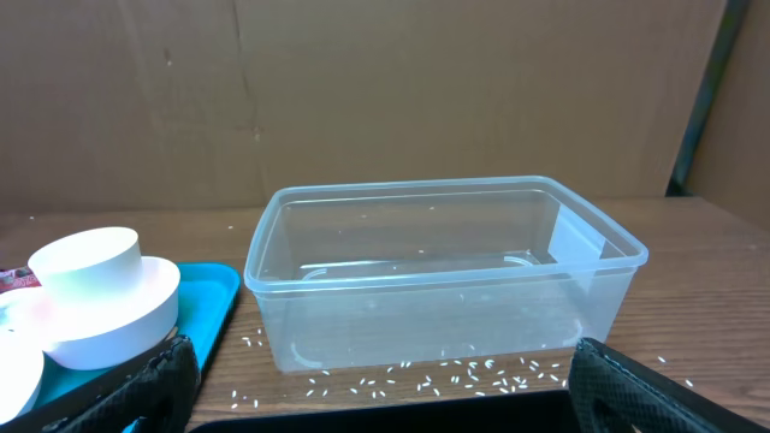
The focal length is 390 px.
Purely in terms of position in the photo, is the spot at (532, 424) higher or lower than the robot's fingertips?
In the photo, the spot at (532, 424) appears lower than the robot's fingertips.
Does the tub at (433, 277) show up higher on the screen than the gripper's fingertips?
Yes.
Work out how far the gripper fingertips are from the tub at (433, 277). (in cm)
Measured at the fingertips, my distance to the tub is 19.4 cm.
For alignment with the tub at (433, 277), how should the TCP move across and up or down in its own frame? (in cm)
To center the tub at (433, 277) on the tool axis, the gripper moves 3.7 cm right and 8.9 cm down.
